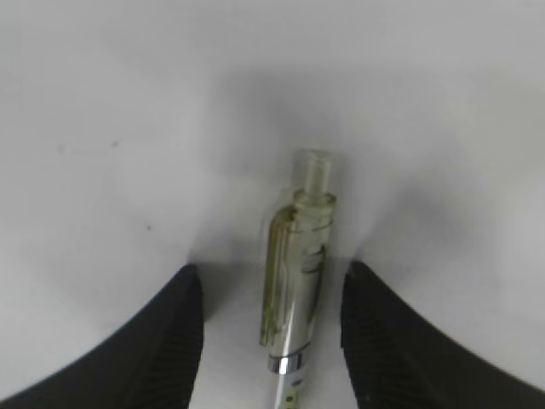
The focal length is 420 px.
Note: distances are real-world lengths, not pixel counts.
what is distance between the spot at pixel (x=268, y=123) and the spot at pixel (x=458, y=168)
Answer: Roughly 4.9cm
Report the depth value at the spot at pixel (x=268, y=123).
Answer: Roughly 10.2cm
What distance is the spot at pixel (x=278, y=239) from the camera at?
Answer: Roughly 10.6cm
Find the distance between the spot at pixel (x=163, y=226) and the camera.
Answer: Roughly 11.3cm
If I drew a straight line from the spot at pixel (x=328, y=87) to the spot at pixel (x=490, y=74), how long would it be?
Answer: Roughly 3.7cm
Can you measure the spot at pixel (x=437, y=38) to the spot at pixel (x=278, y=239)?
Answer: Roughly 6.0cm
